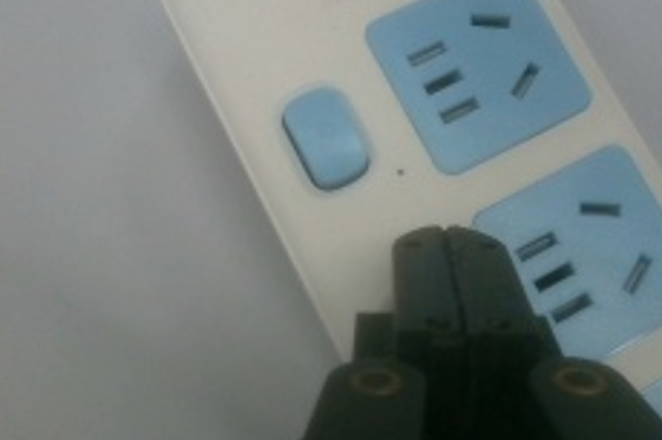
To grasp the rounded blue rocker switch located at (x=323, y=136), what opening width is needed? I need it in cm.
1.3 cm

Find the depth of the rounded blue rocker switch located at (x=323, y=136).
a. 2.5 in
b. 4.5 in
b. 4.5 in

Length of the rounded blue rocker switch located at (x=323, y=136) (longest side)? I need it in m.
0.019 m

